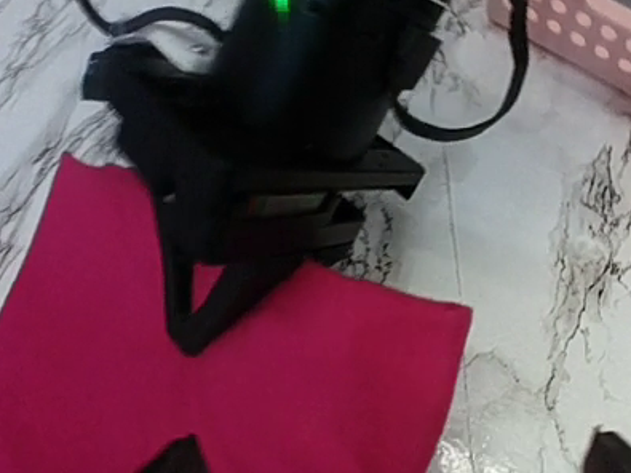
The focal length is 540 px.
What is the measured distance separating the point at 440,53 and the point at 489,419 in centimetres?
19.4

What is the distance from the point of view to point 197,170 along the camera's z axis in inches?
5.08

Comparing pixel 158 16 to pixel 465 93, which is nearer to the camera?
pixel 465 93

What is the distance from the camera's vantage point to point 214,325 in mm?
194

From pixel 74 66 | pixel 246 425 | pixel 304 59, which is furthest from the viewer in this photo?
pixel 74 66

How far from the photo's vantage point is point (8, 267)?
0.28 metres

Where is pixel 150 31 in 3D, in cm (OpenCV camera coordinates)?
(-11.3, -13.4, 33.3)

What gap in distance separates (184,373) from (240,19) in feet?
0.47

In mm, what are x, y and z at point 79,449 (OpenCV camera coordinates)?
(-112, 99, 224)

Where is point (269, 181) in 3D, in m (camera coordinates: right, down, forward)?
(-0.012, -0.014, 0.136)

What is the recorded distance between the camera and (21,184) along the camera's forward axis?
0.984ft

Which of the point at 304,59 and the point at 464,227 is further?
the point at 464,227

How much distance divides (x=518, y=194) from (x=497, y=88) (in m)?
0.06

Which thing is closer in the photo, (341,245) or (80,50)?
(341,245)

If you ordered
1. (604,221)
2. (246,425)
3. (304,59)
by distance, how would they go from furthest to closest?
(604,221), (246,425), (304,59)

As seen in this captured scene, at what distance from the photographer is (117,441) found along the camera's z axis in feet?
0.73

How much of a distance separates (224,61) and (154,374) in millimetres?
141

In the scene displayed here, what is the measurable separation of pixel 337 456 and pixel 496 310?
92mm

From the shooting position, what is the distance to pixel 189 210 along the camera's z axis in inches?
5.26

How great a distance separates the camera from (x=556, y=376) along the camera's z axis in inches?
8.16

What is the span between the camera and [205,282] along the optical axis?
206 millimetres

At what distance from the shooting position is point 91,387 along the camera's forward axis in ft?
0.77

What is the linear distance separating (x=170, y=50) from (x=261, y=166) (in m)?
0.23
